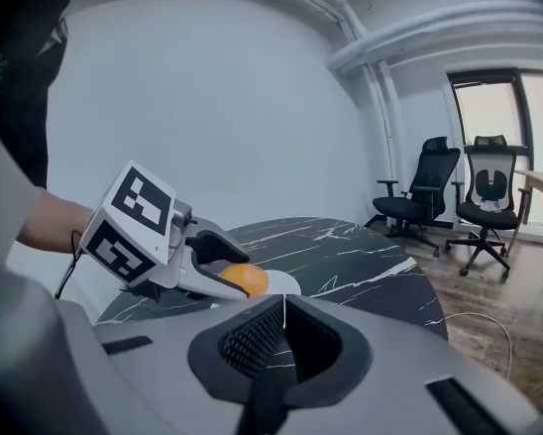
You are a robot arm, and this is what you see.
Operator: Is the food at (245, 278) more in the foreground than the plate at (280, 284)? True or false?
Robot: True.
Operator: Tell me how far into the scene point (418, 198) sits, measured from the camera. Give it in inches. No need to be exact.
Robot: 43 inches.
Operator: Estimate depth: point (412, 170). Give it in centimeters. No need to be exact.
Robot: 127 centimeters.
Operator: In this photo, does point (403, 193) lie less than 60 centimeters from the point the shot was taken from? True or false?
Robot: False.
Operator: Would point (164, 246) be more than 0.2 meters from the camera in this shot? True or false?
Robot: False.
